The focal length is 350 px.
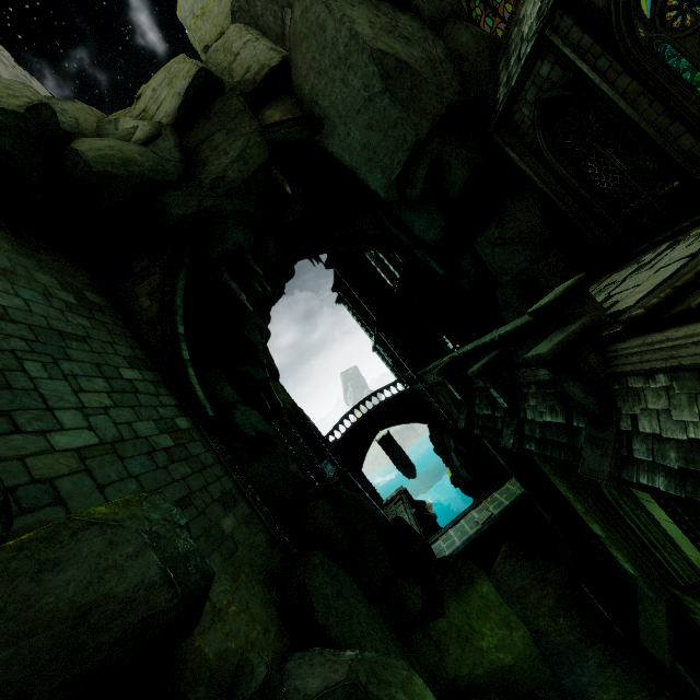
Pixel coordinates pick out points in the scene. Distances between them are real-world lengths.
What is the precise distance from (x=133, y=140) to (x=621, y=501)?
17.7m

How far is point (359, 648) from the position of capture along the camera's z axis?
849 centimetres

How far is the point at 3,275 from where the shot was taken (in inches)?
309

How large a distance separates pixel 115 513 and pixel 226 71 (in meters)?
14.6

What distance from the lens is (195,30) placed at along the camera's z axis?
49.8 feet

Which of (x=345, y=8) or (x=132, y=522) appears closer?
(x=132, y=522)

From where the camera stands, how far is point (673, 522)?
6.14 m

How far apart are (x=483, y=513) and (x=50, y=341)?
1920 centimetres

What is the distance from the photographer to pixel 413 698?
7105 millimetres

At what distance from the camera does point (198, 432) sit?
10.8 metres

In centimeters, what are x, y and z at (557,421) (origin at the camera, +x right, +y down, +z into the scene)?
(485, 168, 820)

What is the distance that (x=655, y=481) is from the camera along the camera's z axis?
5.39 m

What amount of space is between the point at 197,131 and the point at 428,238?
915cm

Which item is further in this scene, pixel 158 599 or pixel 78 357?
pixel 78 357

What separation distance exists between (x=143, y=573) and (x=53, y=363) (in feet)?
19.1

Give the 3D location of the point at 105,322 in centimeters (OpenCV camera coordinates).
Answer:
(-729, -83, 1044)

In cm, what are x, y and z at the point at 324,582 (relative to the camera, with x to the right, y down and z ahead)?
(-67, 603, 909)

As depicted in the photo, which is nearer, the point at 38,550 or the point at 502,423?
the point at 38,550

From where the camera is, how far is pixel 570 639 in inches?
588

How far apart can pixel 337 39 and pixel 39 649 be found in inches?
577

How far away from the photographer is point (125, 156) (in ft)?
34.3

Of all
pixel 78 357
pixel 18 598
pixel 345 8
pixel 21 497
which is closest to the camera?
pixel 18 598

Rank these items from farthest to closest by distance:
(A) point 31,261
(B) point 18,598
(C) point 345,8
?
(C) point 345,8, (A) point 31,261, (B) point 18,598
